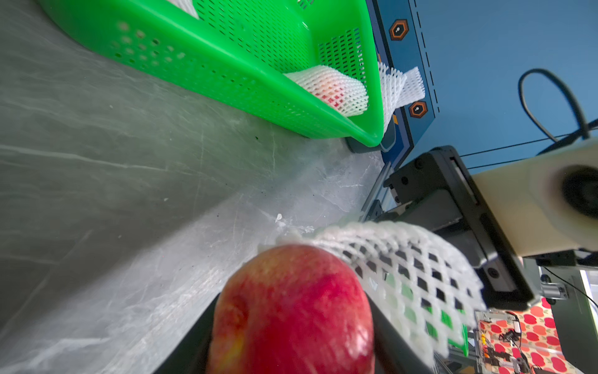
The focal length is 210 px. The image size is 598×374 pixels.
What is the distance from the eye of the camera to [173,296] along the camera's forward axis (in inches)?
6.23

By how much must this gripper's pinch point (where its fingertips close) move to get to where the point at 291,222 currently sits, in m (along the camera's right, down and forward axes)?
(-0.002, -0.004, 0.177)

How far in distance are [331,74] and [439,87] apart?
1.444ft

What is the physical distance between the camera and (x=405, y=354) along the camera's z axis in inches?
2.38

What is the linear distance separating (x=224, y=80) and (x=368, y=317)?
16.2 centimetres

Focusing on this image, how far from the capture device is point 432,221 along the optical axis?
0.129m

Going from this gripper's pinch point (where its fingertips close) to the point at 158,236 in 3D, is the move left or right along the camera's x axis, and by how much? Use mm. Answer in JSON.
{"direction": "left", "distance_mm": 101}

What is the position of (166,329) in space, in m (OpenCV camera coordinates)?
(-0.092, 0.099, 0.152)

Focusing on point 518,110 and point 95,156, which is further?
point 518,110

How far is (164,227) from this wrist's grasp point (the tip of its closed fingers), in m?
0.119

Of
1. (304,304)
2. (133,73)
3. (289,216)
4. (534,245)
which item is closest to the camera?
(304,304)

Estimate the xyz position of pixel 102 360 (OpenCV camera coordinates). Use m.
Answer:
(-0.114, 0.099, 0.125)

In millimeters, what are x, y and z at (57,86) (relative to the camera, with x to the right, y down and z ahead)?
(-143, -55, 127)

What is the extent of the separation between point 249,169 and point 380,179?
451mm

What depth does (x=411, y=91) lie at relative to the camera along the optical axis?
0.399 metres

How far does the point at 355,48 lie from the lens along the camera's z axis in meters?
0.336

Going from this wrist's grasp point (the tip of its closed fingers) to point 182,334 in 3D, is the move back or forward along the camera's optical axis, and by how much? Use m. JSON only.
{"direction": "forward", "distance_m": 0.064}

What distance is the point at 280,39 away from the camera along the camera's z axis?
303 millimetres

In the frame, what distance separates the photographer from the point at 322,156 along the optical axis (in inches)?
14.06

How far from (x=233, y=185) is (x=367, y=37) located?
0.306 meters

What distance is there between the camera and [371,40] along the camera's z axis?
13.02 inches

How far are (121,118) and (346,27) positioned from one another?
0.349 meters

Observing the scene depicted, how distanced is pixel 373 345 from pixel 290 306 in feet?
0.097

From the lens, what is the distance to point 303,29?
0.358 metres

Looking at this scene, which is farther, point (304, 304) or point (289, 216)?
point (289, 216)

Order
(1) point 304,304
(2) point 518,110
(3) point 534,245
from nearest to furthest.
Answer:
(1) point 304,304 → (3) point 534,245 → (2) point 518,110

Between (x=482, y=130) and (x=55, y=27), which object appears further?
(x=482, y=130)
